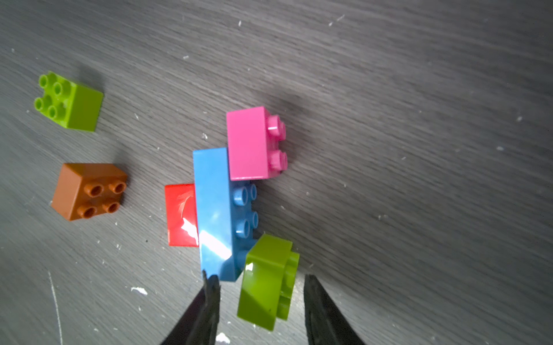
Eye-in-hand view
How far does the pink brick @ x=256, y=130 sit to either side of the jaws (inches)?
Left by 0.3in

If I wanted my jaws lined up with the blue brick @ x=227, y=219, how far would I slide sideways (inches)?
Left by 0.8in

hmm, the lime green square brick @ x=70, y=103... left of my hand or right?
Left

